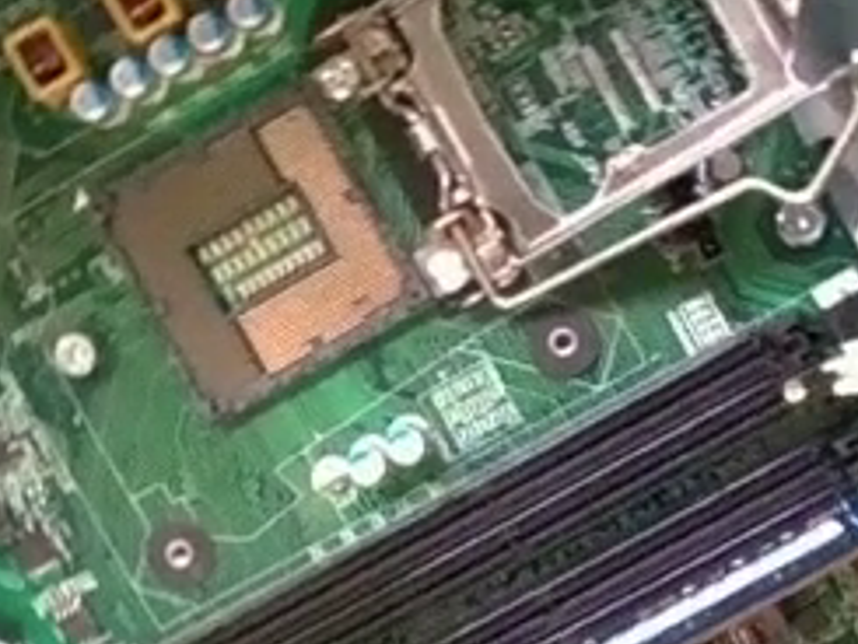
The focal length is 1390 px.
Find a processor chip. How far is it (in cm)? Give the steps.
Position in the image: (260, 260)
Edges: (200, 147), (323, 363)
Apparent span = √((323 − 200)² + (363 − 147)²) = 249 px
Real span ≈ 4.0 cm
Distance = focal length × real span / apparent span = 1390 × 4.0 / 249 = 22.3 cm
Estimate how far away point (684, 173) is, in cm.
21.4
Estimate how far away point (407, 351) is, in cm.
23.1
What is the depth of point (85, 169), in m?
0.230
